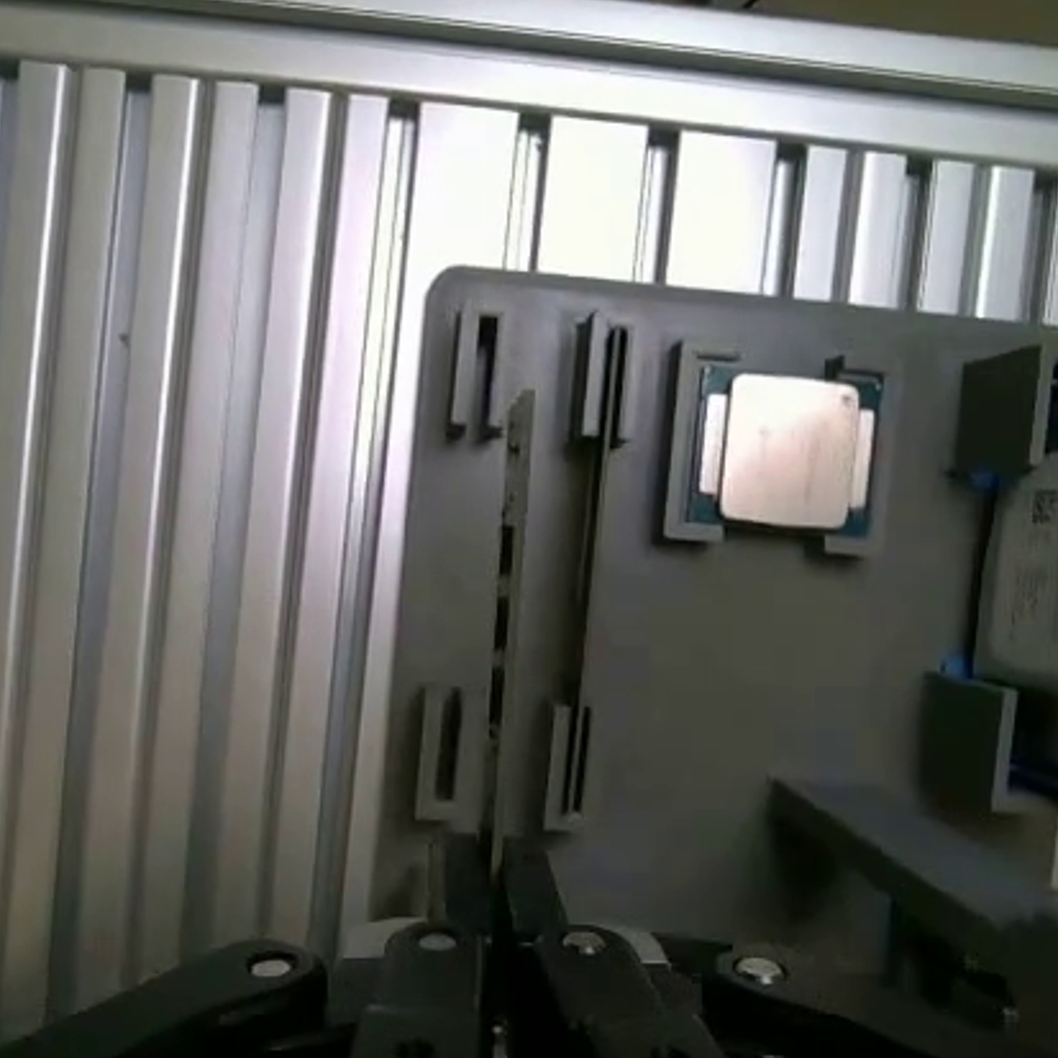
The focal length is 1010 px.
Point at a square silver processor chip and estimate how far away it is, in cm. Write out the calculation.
Position in the image: (795, 429)
Opposite edges: (782, 526), (797, 379)
Span in the image = sqrt((797 - 782)^2 + (526 - 379)^2) = 148 px
Physical span: about 4.2 cm
Distance from the camera = focal length * physical span / span in the image = 1010 * 4.2 / 148 = 28.7 cm
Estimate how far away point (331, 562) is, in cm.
30.6
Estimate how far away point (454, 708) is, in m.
0.296
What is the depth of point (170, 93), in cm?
30.1
